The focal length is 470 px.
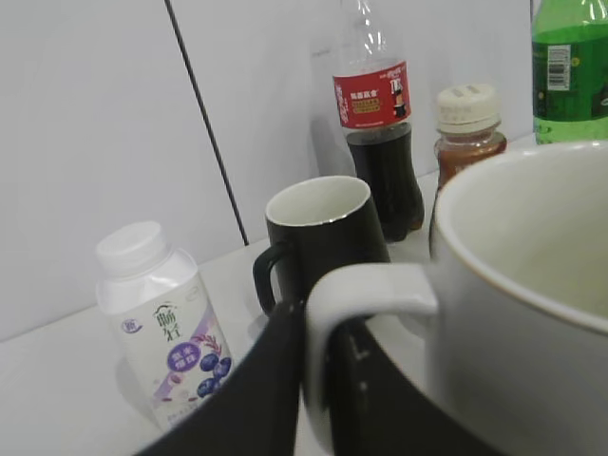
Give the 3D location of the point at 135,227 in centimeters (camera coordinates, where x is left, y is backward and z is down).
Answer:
(10.2, -28.2, 0.9)

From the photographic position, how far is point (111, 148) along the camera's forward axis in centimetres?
41.0

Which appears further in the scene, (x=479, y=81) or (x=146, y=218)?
(x=479, y=81)

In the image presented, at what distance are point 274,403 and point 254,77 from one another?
39.7 centimetres

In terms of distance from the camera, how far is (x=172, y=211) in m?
0.449

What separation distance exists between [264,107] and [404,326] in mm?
244

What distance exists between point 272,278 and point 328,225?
0.064 m

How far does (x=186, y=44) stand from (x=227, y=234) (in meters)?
0.184

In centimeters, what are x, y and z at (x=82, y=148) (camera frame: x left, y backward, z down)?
(18.9, -40.2, -5.4)

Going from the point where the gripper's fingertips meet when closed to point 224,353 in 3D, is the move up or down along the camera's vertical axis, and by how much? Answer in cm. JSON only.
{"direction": "down", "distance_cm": 5.6}

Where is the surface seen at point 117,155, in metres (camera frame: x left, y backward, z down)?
(0.165, -0.414, -0.050)

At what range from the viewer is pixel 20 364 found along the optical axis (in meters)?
0.386

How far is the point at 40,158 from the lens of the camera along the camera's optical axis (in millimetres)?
392

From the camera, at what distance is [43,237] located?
41.2cm

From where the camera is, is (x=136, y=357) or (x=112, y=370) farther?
(x=112, y=370)

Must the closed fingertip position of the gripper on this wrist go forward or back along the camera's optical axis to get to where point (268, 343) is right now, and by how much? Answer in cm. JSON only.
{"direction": "back", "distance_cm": 2.5}

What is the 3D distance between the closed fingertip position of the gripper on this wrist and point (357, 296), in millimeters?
30

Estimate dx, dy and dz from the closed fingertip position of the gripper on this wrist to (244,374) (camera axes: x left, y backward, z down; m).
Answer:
(0.013, 0.037, -0.003)

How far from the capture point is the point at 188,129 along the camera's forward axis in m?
0.430

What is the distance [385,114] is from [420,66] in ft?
0.513

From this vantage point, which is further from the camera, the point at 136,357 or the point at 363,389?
the point at 136,357

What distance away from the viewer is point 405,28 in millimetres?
479

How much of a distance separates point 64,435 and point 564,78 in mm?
427

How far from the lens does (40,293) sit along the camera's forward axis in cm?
42.6

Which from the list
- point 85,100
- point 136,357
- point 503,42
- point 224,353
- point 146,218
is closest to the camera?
point 136,357

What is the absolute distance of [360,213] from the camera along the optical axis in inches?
12.51

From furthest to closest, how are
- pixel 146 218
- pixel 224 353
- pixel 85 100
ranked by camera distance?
pixel 146 218 → pixel 85 100 → pixel 224 353
